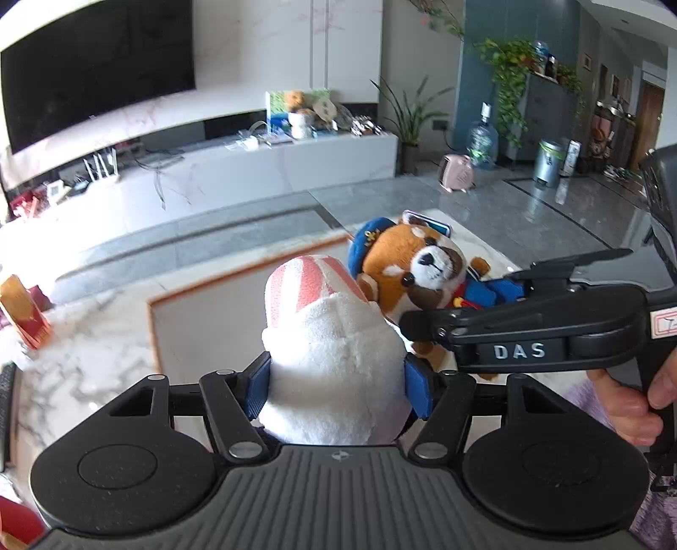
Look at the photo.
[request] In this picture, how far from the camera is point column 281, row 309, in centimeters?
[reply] It's about 13.9 cm away.
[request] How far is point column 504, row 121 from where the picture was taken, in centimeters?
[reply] Depth: 223.1 cm.
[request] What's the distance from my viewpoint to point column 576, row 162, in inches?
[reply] I'd estimate 104.2 in.
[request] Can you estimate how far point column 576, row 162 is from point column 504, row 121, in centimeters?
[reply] It comes to 131.3 cm.
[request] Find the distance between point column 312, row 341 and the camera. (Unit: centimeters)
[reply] About 12.4 cm.
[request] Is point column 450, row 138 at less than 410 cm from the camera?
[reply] Yes
